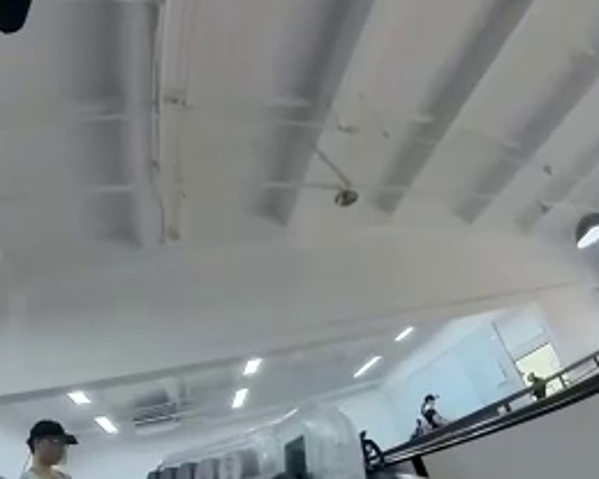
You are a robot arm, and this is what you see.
Of the spot at pixel (142, 301) and the spot at pixel (461, 220), the more remote from the camera is the spot at pixel (461, 220).
From the viewpoint, the spot at pixel (537, 174) is farther than the spot at pixel (253, 165) by approximately 1.1 meters.
distance from the spot at pixel (586, 156) to the spot at pixel (253, 165) is roughly 4.9 meters
Comparing how far the spot at pixel (586, 156) and the spot at pixel (227, 174) are from the camera, the farther is the spot at pixel (586, 156).
